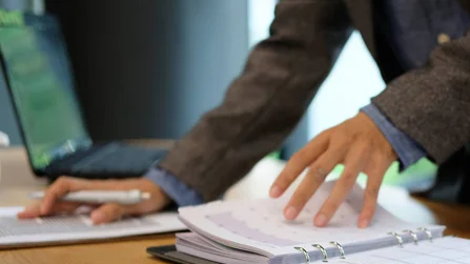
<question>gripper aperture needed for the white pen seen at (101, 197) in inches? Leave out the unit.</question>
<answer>0.5</answer>
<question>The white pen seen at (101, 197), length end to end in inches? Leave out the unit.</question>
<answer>4.9</answer>
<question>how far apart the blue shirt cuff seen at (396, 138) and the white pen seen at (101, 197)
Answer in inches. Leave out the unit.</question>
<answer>12.6</answer>
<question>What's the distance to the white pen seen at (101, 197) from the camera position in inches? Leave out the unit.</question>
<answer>46.3</answer>
